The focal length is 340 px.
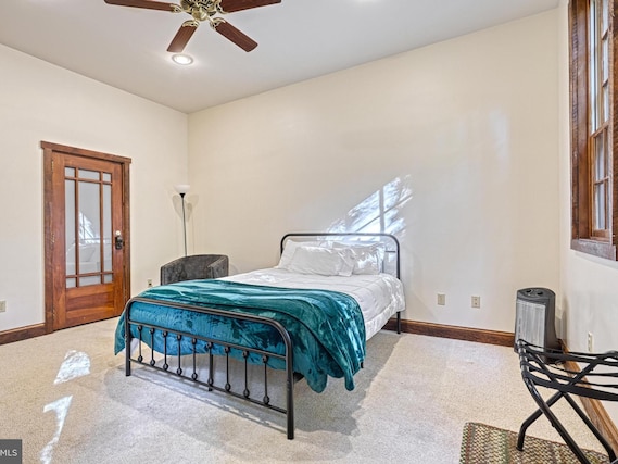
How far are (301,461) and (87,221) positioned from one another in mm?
3787

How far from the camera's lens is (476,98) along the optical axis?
133 inches

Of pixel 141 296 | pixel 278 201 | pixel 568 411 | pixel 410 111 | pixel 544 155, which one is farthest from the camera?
pixel 278 201

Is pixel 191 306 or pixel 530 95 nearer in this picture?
pixel 191 306

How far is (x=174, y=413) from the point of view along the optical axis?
2.03m

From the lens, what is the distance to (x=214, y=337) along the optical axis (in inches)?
83.0

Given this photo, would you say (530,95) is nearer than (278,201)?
Yes

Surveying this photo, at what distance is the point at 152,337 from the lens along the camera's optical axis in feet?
7.93

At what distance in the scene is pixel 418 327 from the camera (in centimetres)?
363

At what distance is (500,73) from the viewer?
10.8 feet

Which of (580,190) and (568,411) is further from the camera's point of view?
(580,190)

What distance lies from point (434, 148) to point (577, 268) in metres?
1.65

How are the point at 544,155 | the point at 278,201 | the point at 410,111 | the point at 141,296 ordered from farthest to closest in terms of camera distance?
the point at 278,201, the point at 410,111, the point at 544,155, the point at 141,296

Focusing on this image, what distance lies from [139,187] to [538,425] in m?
4.79

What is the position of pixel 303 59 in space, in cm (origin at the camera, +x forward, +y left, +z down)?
(374, 6, -188)

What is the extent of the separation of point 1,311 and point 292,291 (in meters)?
3.06

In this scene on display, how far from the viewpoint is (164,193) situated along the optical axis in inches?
196

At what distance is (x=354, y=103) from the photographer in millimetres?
3976

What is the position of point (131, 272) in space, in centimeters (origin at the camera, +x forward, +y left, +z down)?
(451, 237, 54)

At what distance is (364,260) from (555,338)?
168 cm

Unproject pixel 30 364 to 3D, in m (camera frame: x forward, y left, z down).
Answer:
(2.75, 2.30, 1.10)

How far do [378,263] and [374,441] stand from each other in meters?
1.98

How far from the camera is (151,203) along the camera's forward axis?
4.80 metres
